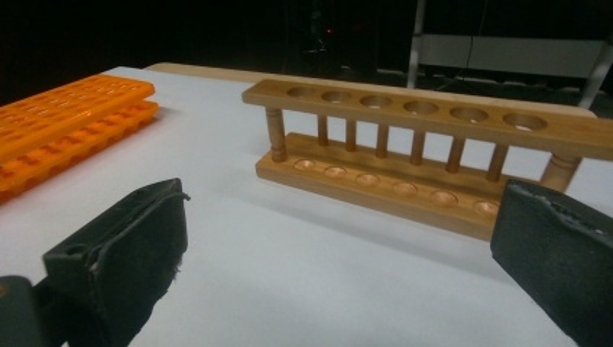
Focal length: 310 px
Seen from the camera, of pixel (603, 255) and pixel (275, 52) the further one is pixel (275, 52).
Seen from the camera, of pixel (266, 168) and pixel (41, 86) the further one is pixel (41, 86).
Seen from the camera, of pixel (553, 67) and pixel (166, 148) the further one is pixel (553, 67).
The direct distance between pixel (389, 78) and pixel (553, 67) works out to ninety centimetres.
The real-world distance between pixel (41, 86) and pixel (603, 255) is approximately one hundred forty-one centimetres.
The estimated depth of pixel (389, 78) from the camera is two hundred nine centimetres.
